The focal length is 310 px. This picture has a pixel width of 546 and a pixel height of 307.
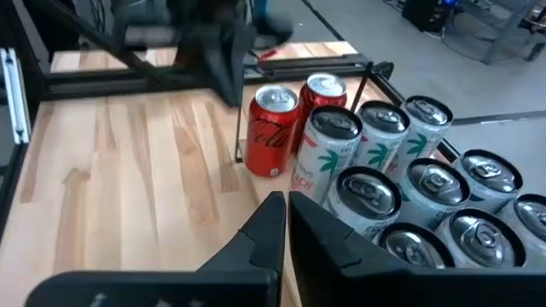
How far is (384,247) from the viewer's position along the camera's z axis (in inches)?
8.78

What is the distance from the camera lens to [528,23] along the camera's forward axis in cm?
291.5

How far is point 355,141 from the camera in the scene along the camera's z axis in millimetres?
309

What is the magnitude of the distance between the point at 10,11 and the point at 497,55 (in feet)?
12.310

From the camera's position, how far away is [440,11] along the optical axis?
3.100m

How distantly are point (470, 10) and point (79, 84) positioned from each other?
3602 mm

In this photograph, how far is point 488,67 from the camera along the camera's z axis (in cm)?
286.0

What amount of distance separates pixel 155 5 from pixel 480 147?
7.494 ft

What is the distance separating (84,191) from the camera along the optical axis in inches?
17.60

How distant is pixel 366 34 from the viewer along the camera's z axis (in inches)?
120.42

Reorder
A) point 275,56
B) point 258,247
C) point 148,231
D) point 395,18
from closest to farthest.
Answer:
point 258,247, point 148,231, point 275,56, point 395,18

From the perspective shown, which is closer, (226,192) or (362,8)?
(226,192)

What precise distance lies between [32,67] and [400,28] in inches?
136.69

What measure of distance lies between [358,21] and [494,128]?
1.731 m

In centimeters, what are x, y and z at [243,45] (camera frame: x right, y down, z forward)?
(-3.0, -10.8, 31.3)

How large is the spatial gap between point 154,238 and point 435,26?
11.775 feet

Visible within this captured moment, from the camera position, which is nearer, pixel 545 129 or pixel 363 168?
pixel 363 168

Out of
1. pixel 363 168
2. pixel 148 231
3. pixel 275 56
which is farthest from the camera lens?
pixel 275 56

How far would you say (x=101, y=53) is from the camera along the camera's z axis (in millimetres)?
716

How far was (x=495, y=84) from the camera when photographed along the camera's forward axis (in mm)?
2646

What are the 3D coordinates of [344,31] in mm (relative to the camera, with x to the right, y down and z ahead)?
(695, -1185, 3053)

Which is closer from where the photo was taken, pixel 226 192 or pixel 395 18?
pixel 226 192

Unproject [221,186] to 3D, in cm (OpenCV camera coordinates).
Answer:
(-8.2, 5.2, 49.0)
